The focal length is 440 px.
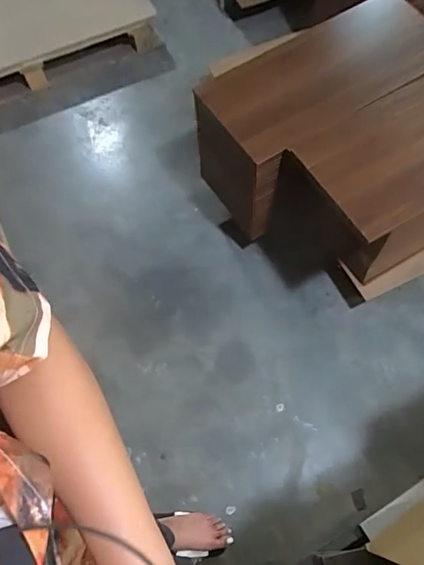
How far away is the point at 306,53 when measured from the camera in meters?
1.435

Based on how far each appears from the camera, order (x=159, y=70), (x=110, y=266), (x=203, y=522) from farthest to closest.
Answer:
(x=159, y=70), (x=110, y=266), (x=203, y=522)

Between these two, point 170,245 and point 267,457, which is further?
point 170,245

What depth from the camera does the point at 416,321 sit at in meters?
1.486

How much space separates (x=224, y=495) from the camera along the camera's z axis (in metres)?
1.229

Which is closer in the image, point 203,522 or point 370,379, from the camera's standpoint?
point 203,522

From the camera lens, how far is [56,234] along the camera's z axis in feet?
5.620

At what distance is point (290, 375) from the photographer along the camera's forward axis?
141.8 cm

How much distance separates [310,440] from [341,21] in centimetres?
128.2

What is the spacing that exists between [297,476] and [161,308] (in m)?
0.706

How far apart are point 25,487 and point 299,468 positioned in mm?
1246

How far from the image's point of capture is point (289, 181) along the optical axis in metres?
1.360

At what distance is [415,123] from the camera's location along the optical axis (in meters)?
1.261

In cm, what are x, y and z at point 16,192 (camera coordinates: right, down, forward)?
(-73.8, -30.7, 180.2)

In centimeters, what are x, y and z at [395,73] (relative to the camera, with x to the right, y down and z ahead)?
(52.7, -56.6, 137.8)

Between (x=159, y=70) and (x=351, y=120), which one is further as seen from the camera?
(x=159, y=70)

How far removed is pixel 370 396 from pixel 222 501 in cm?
57.7

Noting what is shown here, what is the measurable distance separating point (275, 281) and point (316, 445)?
0.563m

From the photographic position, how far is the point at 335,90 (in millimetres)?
1376

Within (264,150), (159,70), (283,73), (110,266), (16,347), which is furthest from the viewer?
(159,70)

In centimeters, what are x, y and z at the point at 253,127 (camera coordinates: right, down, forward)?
(12.0, -40.3, 132.6)

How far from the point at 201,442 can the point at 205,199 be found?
902mm

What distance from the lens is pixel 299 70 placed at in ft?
4.627
